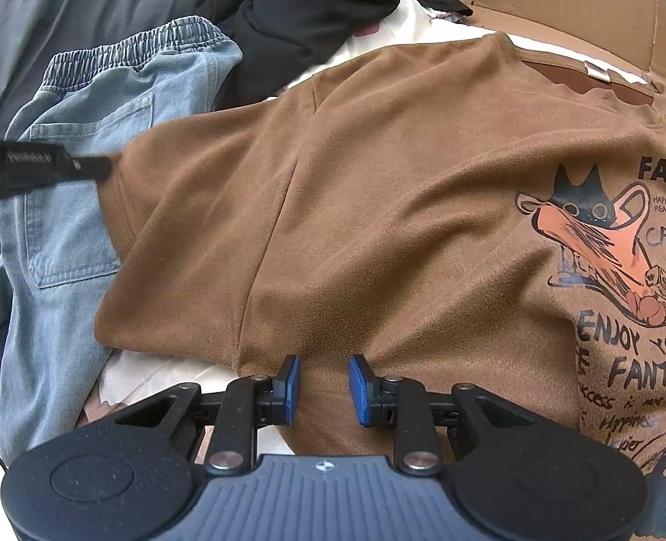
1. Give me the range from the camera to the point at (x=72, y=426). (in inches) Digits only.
7.0
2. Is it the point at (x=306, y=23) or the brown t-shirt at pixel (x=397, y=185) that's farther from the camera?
point at (x=306, y=23)
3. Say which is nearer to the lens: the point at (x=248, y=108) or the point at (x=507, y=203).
point at (x=507, y=203)
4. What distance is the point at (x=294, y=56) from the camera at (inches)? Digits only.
10.2
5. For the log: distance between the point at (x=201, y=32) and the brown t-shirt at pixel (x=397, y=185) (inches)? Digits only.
10.7
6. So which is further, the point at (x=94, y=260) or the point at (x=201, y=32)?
point at (x=201, y=32)
